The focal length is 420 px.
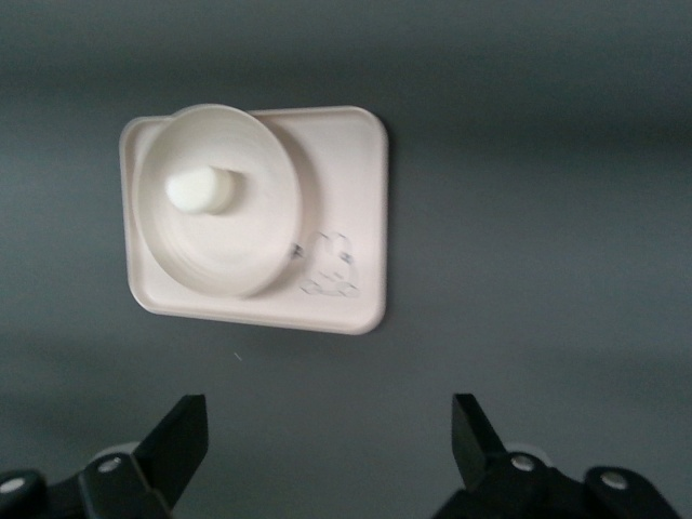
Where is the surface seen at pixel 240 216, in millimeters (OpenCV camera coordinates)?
(-118, -48, 454)

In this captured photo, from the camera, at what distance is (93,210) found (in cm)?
51.1

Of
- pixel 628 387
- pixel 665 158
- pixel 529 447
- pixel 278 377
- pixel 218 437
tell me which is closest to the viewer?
pixel 665 158

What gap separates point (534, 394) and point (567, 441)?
0.178 feet

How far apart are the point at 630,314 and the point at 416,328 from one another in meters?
0.189

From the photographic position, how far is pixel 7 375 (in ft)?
1.947

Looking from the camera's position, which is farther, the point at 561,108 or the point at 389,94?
the point at 389,94

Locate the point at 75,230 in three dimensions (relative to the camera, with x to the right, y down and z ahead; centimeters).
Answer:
(-34.5, -3.8, 52.2)

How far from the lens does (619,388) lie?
37.4 centimetres

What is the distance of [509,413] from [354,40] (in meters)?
0.389

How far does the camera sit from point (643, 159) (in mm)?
345

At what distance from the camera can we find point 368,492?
45.9cm

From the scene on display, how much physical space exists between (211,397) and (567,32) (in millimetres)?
519

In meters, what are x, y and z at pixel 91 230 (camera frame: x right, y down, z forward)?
(-0.320, -0.038, 0.515)

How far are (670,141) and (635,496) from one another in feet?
1.155

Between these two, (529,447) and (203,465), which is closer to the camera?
(529,447)

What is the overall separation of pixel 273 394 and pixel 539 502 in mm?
416

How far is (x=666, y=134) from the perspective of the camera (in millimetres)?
338

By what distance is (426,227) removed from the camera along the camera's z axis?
0.402 metres

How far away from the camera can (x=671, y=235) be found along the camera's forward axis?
34.7 centimetres

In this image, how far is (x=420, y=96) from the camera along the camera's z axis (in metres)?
0.387

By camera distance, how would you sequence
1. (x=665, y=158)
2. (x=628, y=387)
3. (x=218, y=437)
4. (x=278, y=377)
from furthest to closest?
(x=218, y=437), (x=278, y=377), (x=628, y=387), (x=665, y=158)
